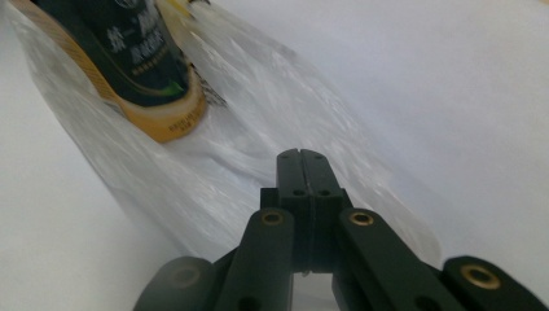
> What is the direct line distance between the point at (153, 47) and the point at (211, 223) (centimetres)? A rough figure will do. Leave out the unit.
10
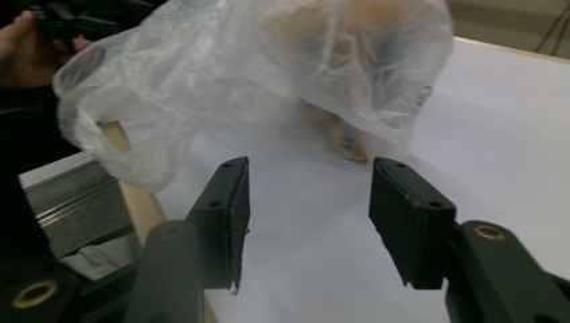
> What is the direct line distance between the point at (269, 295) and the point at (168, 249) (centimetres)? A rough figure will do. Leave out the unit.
15
